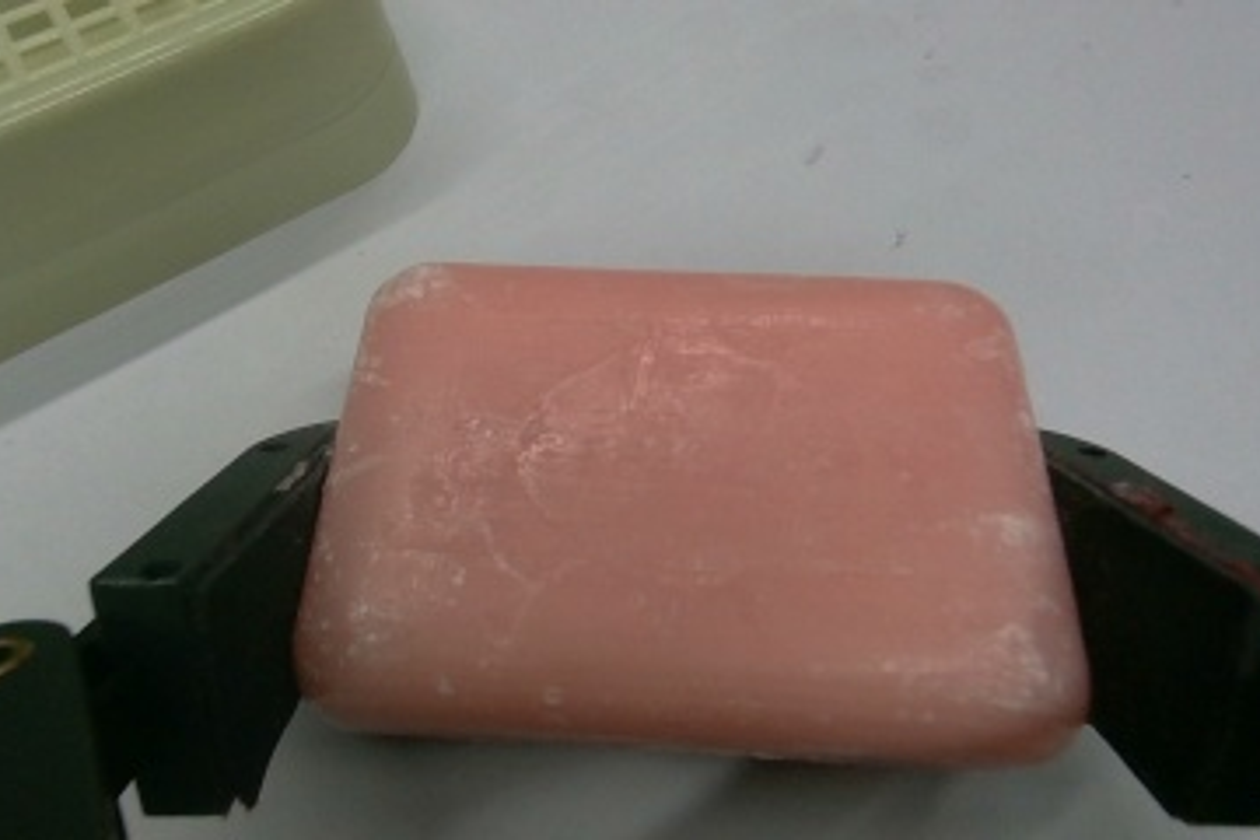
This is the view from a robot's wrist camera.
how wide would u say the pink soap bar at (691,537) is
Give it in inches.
1.8 in or so.
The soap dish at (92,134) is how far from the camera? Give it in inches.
Around 4.0 in.
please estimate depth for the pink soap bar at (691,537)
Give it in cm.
I'd say 6.9 cm.
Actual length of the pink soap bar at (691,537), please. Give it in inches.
2.7 in, roughly.
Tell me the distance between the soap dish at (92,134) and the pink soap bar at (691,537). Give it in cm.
About 9.7 cm, straight-line.
